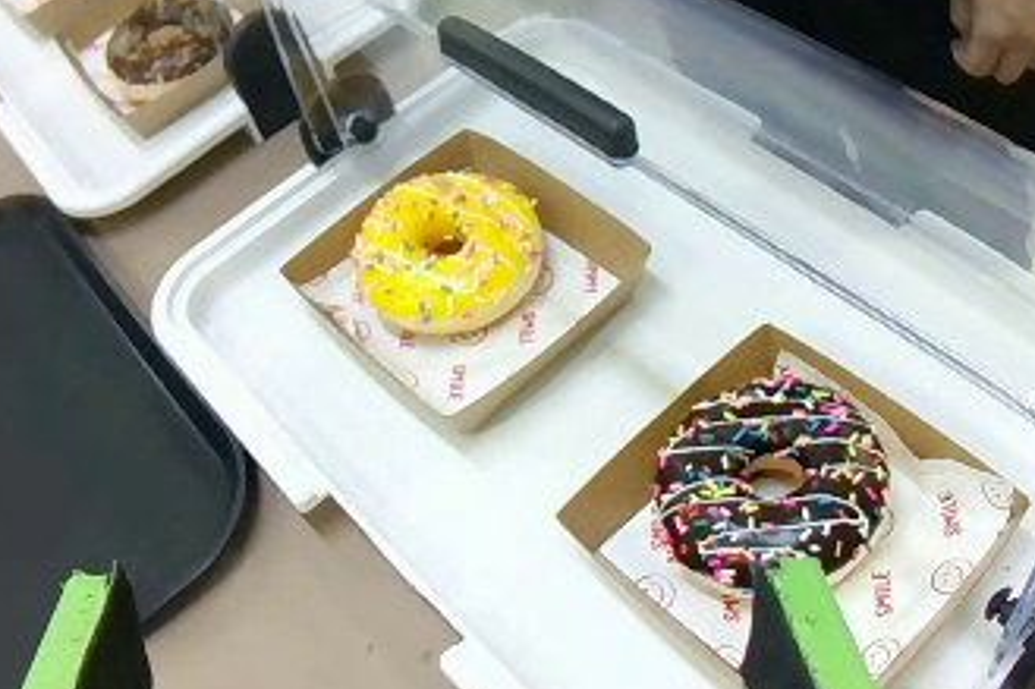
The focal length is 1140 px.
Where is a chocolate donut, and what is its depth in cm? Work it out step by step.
Pixel: (791, 429)
Endpoints: (659, 511), (885, 454)
Apparent span = √((885 - 659)² + (511 - 454)²) = 233 px
Actual span ≈ 9.2 cm
Depth = focal length × actual span / apparent span = 1140 × 9.2 / 233 = 45.0 cm
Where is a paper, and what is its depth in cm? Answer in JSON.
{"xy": [448, 372], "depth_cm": 53.1}
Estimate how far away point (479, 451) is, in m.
0.504
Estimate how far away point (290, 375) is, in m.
0.552
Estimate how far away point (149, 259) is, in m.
0.639
